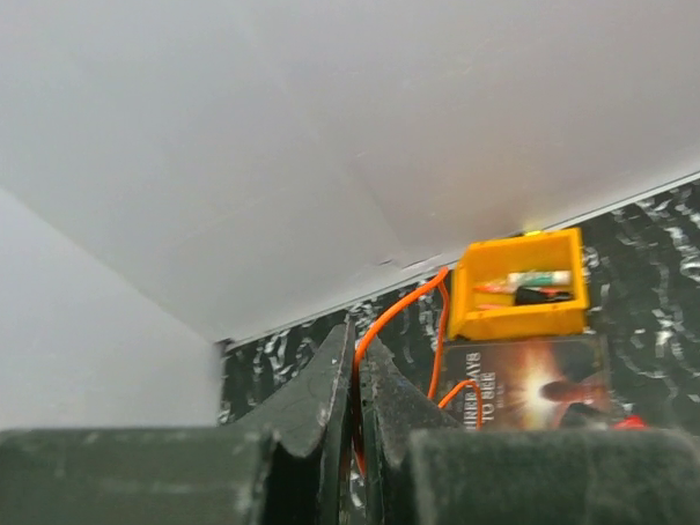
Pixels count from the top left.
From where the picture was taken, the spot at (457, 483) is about 3 cm away.
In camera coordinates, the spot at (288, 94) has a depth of 59 cm.
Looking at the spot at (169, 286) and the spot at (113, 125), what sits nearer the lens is the spot at (113, 125).
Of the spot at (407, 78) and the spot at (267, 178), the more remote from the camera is the spot at (267, 178).
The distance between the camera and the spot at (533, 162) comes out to 68 cm.
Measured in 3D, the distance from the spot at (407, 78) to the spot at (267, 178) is 22 cm.
